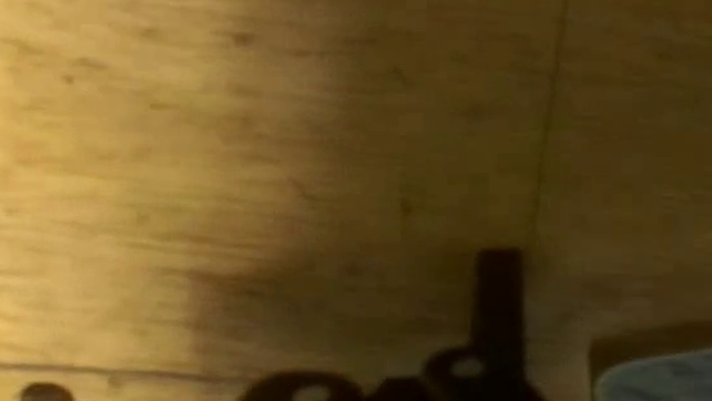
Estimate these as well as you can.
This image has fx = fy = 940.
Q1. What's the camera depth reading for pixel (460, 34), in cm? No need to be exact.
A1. approx. 15 centimeters

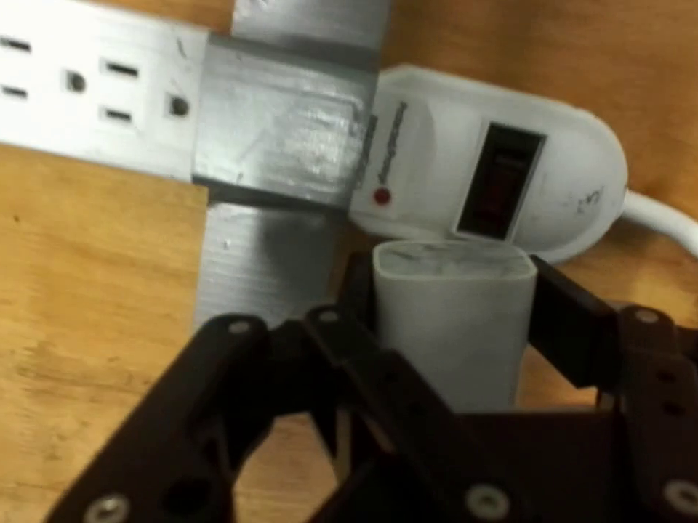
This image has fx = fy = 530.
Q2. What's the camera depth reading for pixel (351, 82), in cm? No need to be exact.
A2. approx. 15 centimeters

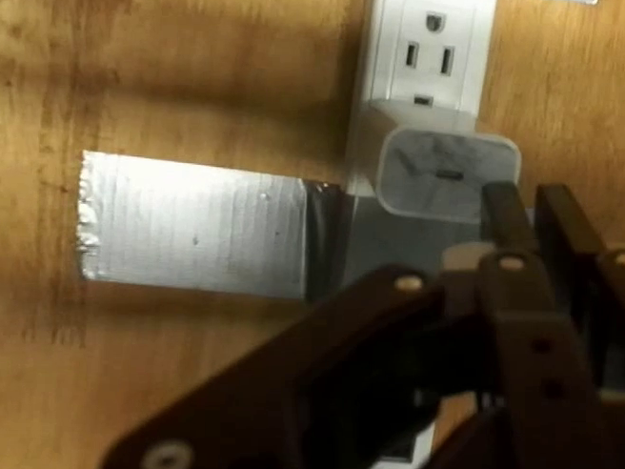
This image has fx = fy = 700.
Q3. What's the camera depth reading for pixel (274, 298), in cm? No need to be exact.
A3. approx. 28 centimeters

